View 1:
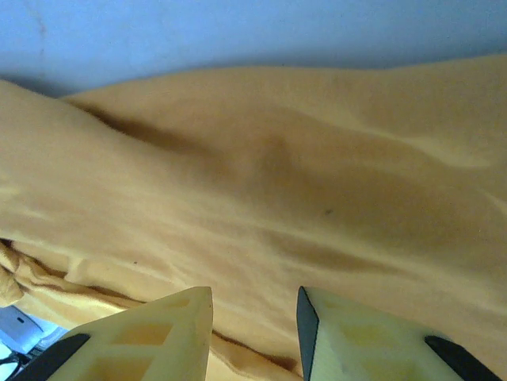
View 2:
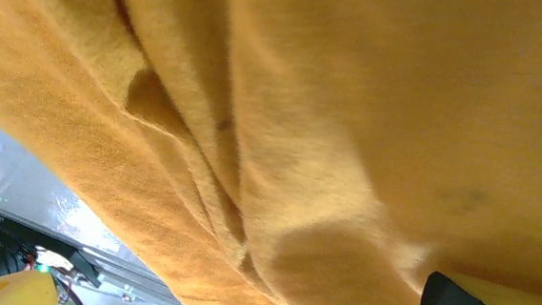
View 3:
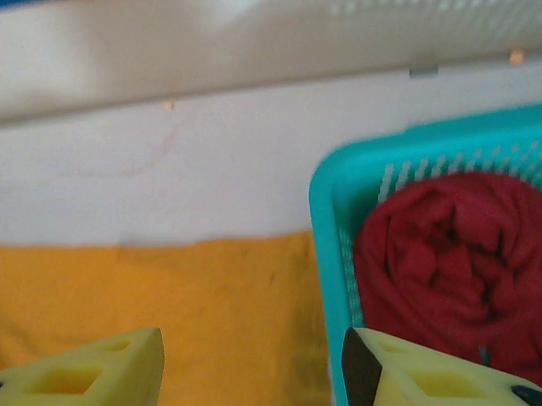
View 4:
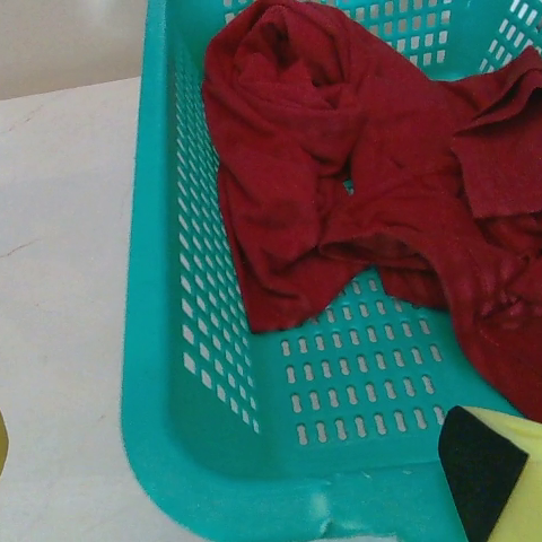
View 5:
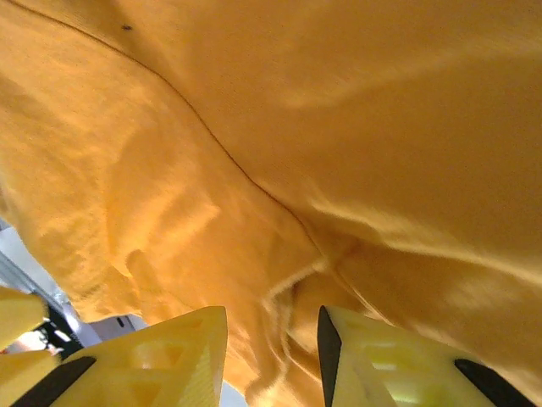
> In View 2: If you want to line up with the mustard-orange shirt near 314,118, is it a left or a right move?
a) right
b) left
a
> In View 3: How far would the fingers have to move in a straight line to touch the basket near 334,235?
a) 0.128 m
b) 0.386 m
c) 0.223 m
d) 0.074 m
a
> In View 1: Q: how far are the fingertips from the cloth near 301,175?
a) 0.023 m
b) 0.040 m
b
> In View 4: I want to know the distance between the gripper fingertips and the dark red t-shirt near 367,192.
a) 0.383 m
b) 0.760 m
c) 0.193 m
c
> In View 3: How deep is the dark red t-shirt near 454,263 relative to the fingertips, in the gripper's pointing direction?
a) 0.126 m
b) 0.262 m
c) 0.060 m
a
